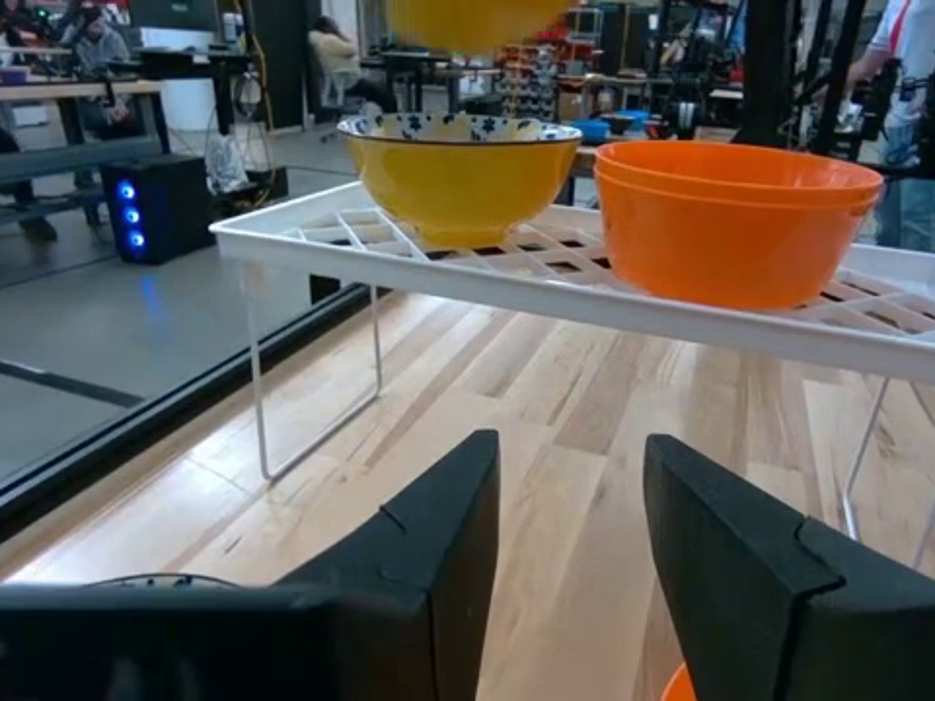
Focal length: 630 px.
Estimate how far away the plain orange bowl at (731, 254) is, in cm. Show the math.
Real size ≈ 9.8 cm
Opposite edges: (605, 230), (841, 259)
Apparent size = √((841 − 605)² + (259 − 230)²) = 238 px
Depth = focal length × real size / apparent size = 630 × 9.8 / 238 = 25.9 cm
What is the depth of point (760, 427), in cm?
45.9
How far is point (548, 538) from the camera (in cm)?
34.5
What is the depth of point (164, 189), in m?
3.091
